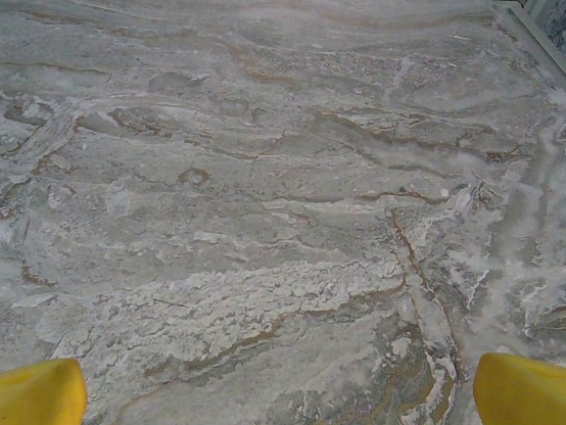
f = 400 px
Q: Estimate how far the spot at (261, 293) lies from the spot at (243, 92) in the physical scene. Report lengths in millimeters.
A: The distance from the spot at (243, 92) to the spot at (261, 293) is 132 mm.
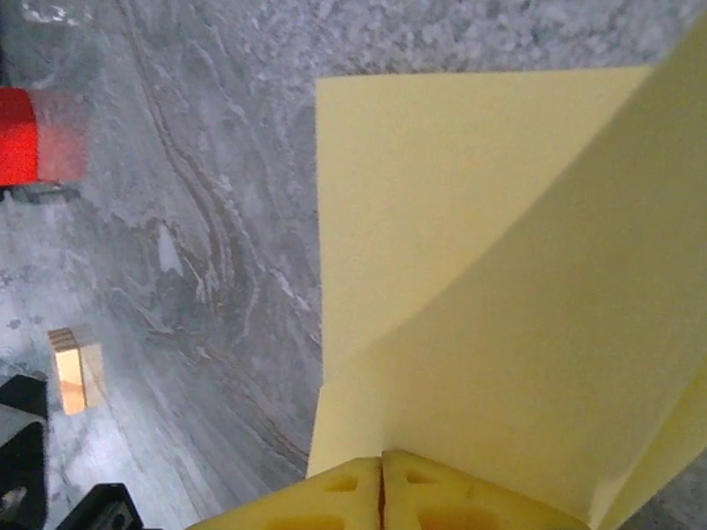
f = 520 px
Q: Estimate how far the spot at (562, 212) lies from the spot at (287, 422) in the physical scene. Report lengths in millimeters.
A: The distance from the spot at (287, 422) to the spot at (562, 212) is 96 mm.
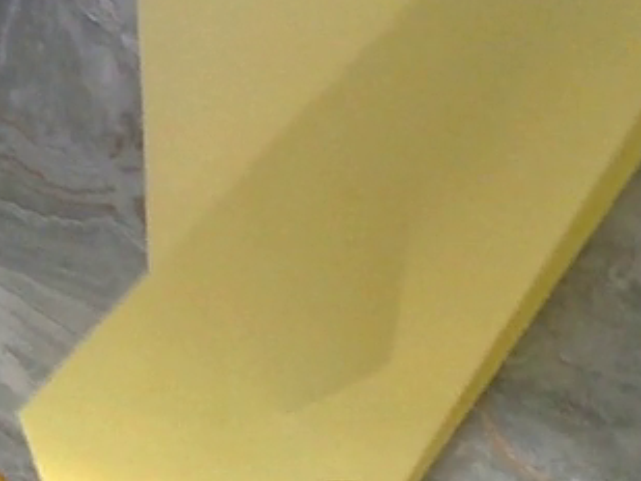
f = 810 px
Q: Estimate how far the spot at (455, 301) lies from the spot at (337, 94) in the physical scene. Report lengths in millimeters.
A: The distance from the spot at (337, 94) to the spot at (455, 301) is 32 mm.
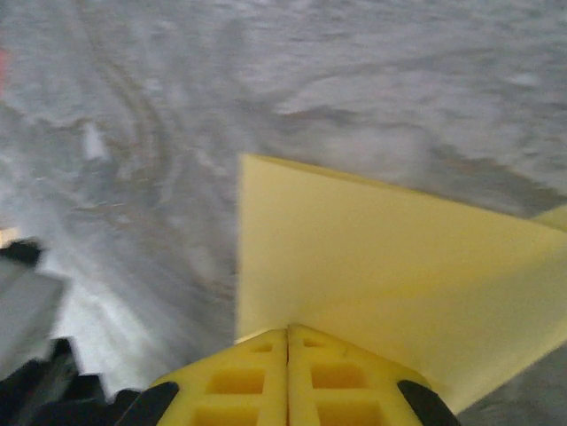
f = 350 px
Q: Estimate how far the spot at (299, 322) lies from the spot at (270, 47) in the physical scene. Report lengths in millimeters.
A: The distance from the spot at (270, 47) to the spot at (299, 322) is 70 mm.
